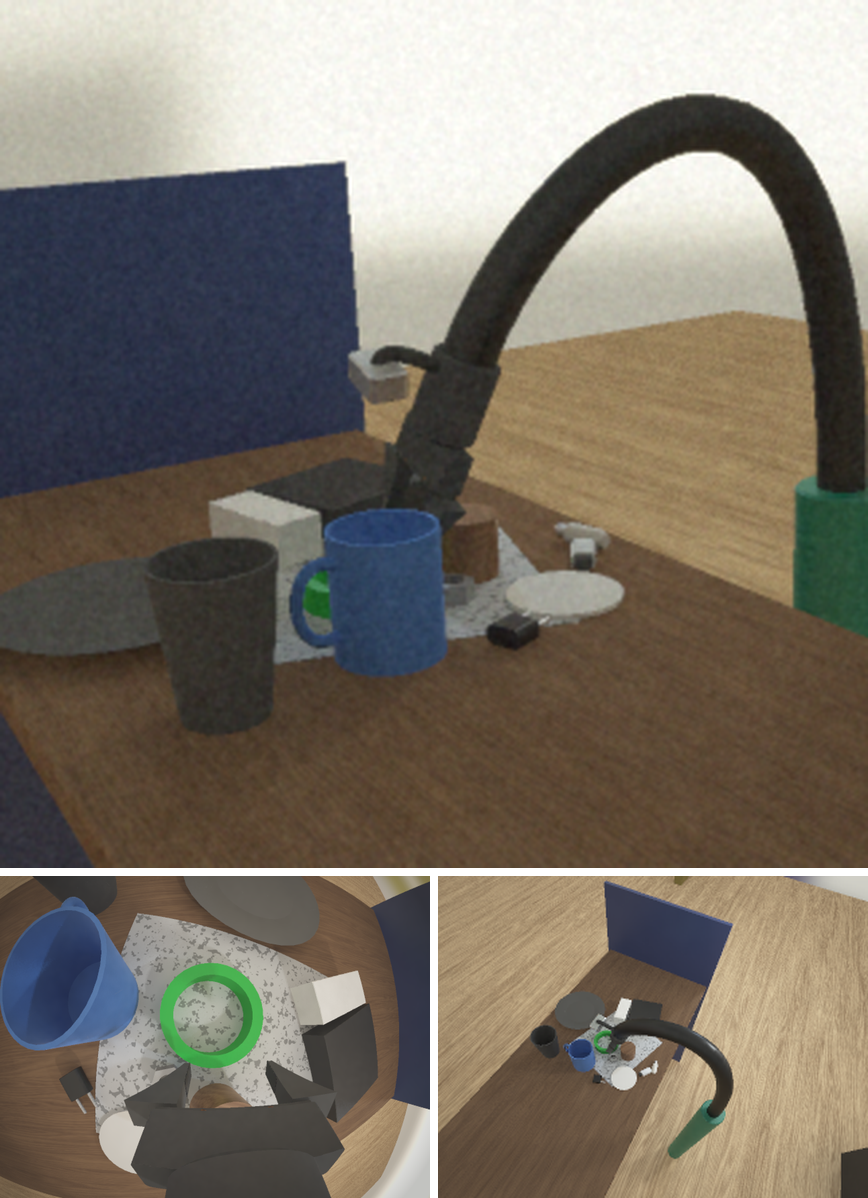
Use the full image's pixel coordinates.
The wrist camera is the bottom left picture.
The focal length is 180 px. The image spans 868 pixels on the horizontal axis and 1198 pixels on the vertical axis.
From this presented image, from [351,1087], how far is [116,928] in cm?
36.4

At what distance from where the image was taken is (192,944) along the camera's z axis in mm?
180

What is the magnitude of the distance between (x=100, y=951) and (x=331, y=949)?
1.054 feet

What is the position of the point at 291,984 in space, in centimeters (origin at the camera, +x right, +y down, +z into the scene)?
(9.9, -6.8, 21.2)

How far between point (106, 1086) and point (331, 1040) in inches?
10.04

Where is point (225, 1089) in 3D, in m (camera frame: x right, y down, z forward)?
(0.010, 0.052, 0.172)

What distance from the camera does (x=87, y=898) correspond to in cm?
11.3

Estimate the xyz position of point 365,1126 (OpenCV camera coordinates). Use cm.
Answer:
(194.5, 116.2, 156.3)

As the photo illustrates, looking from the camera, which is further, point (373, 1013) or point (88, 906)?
point (373, 1013)

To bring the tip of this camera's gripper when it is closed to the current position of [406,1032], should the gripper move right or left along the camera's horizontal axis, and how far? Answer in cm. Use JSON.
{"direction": "right", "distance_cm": 51.0}

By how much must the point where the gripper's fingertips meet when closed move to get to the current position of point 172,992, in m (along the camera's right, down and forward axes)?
(-0.049, -0.065, 0.012)

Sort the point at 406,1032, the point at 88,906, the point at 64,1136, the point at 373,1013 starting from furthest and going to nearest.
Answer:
the point at 406,1032
the point at 373,1013
the point at 64,1136
the point at 88,906

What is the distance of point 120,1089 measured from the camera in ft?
0.552

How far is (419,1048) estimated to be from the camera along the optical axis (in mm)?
254

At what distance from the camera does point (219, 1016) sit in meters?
0.191

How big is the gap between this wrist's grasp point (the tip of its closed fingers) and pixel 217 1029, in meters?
0.060

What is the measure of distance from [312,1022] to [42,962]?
0.276 metres

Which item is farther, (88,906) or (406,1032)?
(406,1032)

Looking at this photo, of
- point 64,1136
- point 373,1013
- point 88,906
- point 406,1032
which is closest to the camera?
point 88,906

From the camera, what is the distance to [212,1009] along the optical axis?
189 millimetres

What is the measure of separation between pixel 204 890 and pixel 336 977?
0.192 meters

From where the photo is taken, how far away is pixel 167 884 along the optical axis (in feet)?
0.551

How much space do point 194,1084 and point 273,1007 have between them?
0.127 metres

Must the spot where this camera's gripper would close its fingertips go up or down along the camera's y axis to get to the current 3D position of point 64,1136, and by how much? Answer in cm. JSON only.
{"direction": "down", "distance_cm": 10.3}

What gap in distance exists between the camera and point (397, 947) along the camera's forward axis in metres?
0.268

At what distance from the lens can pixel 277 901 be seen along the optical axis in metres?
0.200
